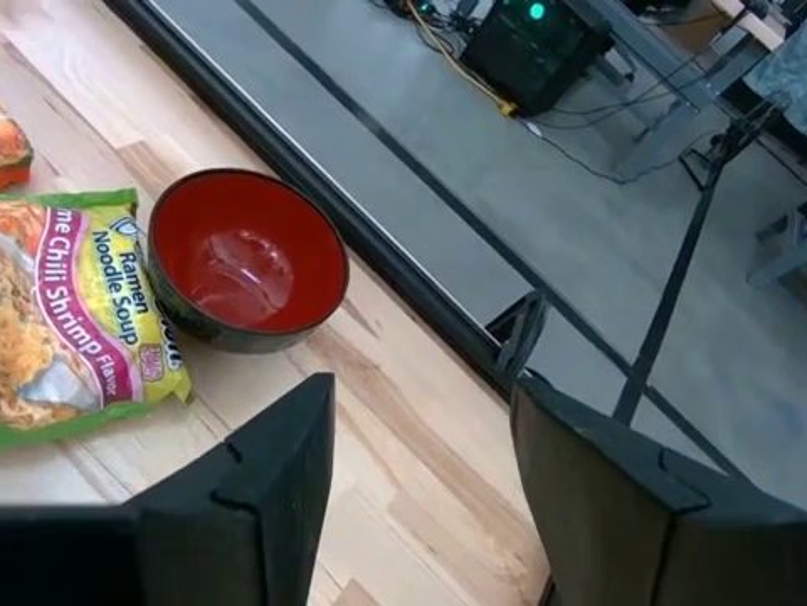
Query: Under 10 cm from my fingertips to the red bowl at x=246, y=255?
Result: no
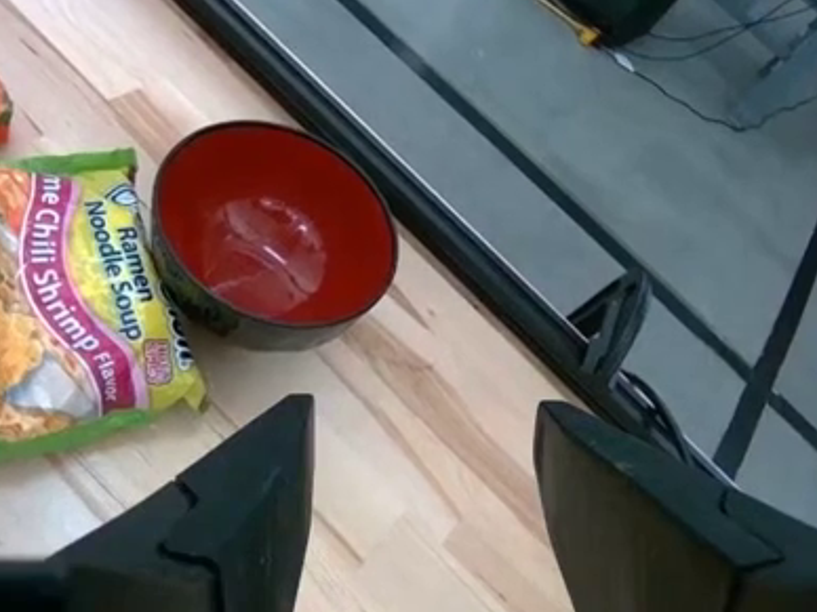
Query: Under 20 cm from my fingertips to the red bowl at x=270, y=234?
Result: no
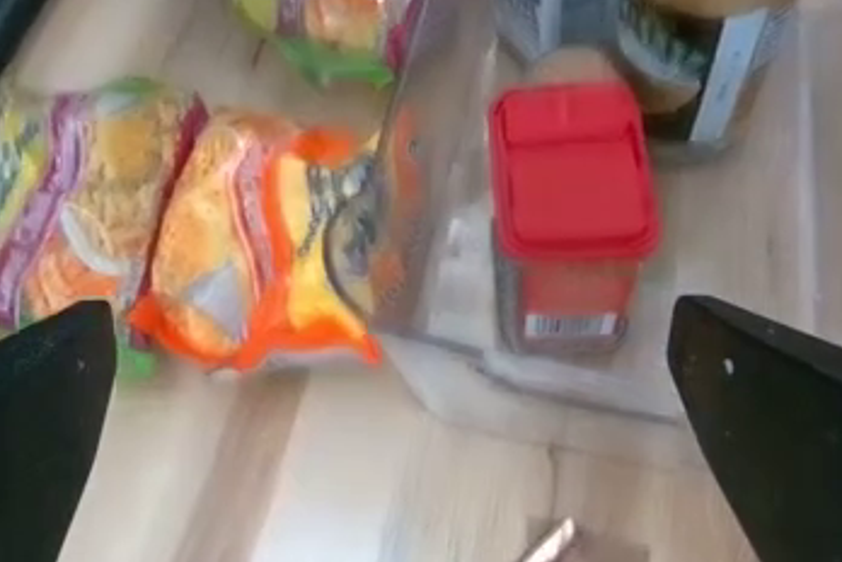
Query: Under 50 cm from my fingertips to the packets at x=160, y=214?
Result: yes
